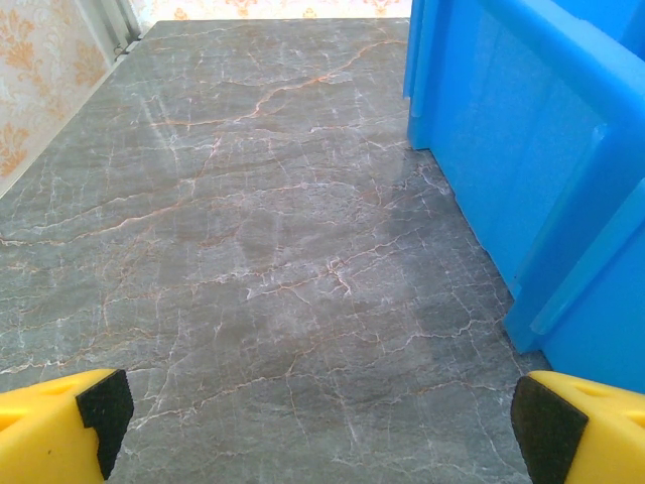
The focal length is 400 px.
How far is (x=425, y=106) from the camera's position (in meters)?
0.23

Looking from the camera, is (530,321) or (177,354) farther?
(177,354)

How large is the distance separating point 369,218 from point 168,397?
0.13m

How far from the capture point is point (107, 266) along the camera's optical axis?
0.699 feet

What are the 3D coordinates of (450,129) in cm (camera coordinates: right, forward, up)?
(7.2, 21.2, 6.1)

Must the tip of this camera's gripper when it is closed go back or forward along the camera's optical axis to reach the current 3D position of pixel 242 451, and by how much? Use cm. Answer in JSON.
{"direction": "forward", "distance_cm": 5.8}

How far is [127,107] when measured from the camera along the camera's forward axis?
12.30 inches

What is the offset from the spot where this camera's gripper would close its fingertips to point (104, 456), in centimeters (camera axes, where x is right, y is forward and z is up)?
(-4.7, -1.0, -1.1)

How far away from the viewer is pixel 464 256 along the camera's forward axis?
0.20 metres

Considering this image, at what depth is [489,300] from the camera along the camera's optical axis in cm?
18.4

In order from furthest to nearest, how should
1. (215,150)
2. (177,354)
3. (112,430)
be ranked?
(215,150)
(177,354)
(112,430)

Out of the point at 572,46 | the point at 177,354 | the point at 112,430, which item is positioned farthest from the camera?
the point at 177,354

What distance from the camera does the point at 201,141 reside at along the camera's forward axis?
0.910 ft

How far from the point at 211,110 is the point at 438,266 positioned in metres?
0.21

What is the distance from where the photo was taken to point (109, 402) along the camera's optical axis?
0.09 meters

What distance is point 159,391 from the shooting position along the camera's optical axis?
16.9cm

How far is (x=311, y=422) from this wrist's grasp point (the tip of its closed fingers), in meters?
0.07

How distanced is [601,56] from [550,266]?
65 millimetres

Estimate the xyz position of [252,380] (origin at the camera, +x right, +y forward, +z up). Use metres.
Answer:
(-0.028, 0.169, -0.059)

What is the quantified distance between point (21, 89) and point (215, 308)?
31.0 cm

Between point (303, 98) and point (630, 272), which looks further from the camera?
point (303, 98)

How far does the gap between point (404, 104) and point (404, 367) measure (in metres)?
0.20

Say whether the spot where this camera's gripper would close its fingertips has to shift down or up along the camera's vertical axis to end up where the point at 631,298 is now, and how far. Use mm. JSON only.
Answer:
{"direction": "up", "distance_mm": 19}

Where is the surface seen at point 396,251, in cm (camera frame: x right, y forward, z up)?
(4.1, 20.6, -0.4)

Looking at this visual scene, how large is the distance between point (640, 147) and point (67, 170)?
0.30m

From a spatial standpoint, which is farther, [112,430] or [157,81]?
[157,81]

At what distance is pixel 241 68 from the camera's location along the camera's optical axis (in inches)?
13.29
